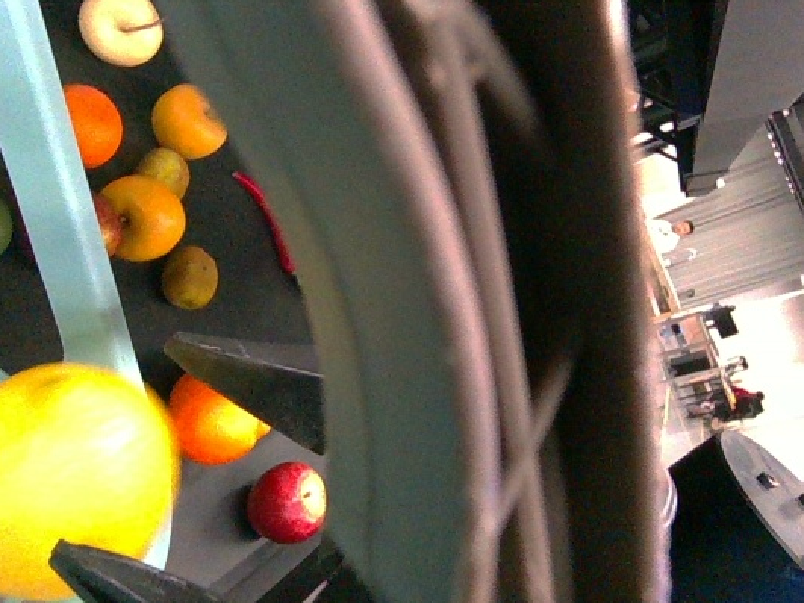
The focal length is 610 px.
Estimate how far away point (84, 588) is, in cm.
12.6
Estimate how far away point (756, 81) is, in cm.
57.4
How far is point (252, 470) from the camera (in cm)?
65.4
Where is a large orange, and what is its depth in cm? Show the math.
Location: (97, 120)
Edge pixels: (86, 85), (107, 160)
Size in pixels = √((107 - 86)² + (160 - 85)²) = 78 px
Actual size ≈ 6.7 cm
Depth = focal length · actual size / size in pixels = 610 · 6.7 / 78 = 52.4 cm
